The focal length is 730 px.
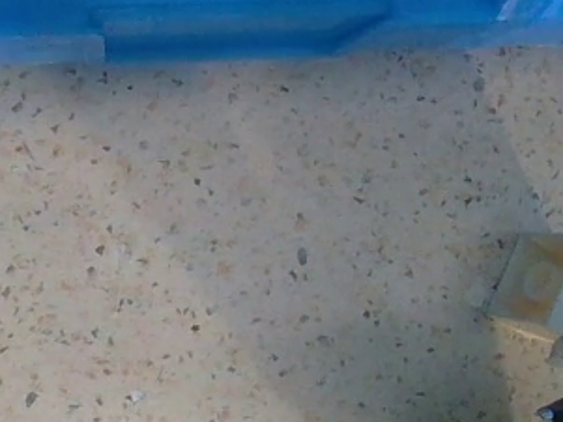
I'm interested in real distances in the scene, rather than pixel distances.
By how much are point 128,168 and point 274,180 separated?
0.047 metres

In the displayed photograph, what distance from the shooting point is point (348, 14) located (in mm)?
186

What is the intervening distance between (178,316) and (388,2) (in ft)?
0.355

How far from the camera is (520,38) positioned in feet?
0.719

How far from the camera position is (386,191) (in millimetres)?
246

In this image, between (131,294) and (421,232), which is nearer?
(131,294)

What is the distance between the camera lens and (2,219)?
20.7 centimetres

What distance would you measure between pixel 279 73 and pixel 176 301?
0.079 meters

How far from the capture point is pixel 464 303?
25.4 cm

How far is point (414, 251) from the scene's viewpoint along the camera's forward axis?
0.249 metres

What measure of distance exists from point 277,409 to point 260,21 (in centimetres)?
12.1

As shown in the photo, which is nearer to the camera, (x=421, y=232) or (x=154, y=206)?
(x=154, y=206)

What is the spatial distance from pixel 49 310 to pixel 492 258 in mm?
149

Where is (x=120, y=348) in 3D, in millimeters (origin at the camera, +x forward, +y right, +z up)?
(217, -49, -42)

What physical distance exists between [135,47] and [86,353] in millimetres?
92

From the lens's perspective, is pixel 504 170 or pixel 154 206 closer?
pixel 154 206

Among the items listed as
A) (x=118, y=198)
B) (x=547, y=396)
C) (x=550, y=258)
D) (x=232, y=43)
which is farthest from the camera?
(x=547, y=396)

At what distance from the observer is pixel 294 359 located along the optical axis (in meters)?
0.234

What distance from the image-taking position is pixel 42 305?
0.688ft

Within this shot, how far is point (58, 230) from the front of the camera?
21.2cm

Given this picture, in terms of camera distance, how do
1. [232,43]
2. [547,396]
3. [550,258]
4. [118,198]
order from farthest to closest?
[547,396], [550,258], [118,198], [232,43]

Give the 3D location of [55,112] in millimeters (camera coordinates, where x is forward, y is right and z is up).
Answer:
(213, -68, 29)

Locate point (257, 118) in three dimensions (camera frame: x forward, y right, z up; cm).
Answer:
(23.3, -0.8, 2.9)
